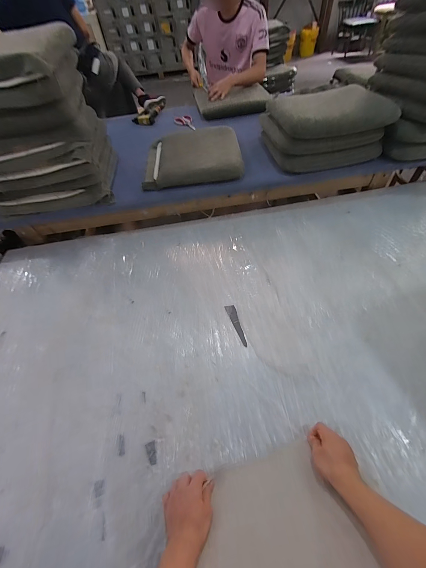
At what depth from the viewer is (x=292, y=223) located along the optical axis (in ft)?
3.53

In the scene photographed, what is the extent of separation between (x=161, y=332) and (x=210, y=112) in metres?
1.32

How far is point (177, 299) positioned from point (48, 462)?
55.6 centimetres

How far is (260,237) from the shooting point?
1.04m

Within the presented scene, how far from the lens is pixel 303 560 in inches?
15.90

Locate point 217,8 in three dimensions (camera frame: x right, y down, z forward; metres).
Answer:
(0.025, -1.624, 1.466)

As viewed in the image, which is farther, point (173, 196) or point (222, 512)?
point (173, 196)

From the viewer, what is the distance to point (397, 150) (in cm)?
107.2

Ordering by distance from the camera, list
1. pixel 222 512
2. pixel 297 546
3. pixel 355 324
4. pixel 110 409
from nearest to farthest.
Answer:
pixel 297 546 → pixel 222 512 → pixel 110 409 → pixel 355 324

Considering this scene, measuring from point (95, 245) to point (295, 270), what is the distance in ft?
2.79

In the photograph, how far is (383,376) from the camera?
0.69 metres

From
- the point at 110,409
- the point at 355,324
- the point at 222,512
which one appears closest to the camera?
the point at 222,512

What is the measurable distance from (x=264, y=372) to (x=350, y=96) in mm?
1164

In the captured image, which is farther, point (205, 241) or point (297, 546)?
point (205, 241)

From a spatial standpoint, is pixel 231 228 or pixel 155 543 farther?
pixel 231 228

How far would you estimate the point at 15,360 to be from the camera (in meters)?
0.80

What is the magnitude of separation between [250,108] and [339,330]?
4.326 ft

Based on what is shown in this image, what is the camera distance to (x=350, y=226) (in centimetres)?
102.7

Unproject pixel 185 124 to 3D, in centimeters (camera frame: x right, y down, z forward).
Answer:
(-16.4, -93.4, 145.6)

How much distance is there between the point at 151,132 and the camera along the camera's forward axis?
4.700 feet

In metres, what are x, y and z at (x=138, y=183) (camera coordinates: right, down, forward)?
(-0.340, -0.458, 1.135)

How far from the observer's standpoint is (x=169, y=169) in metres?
1.06

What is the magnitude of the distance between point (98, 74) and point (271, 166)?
1291mm
